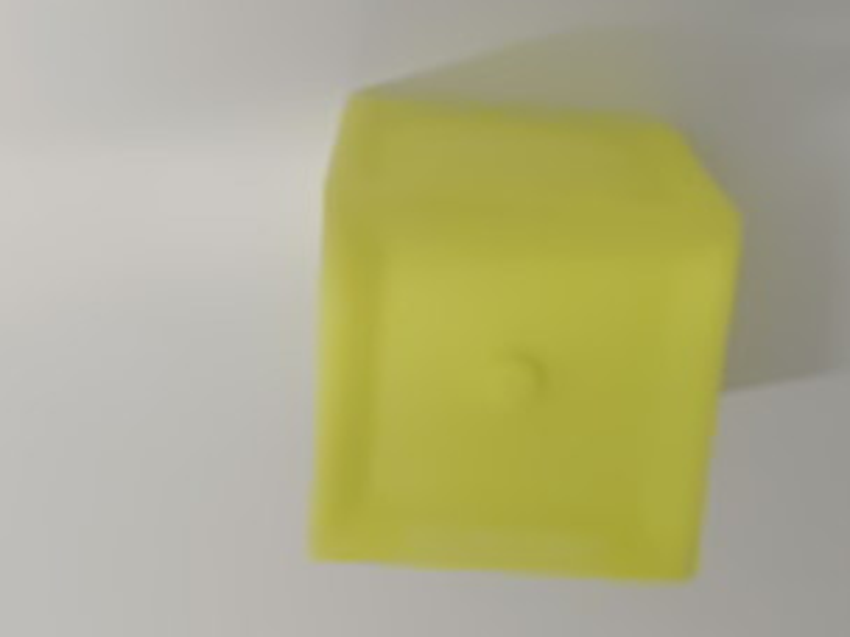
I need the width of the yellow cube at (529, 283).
53mm
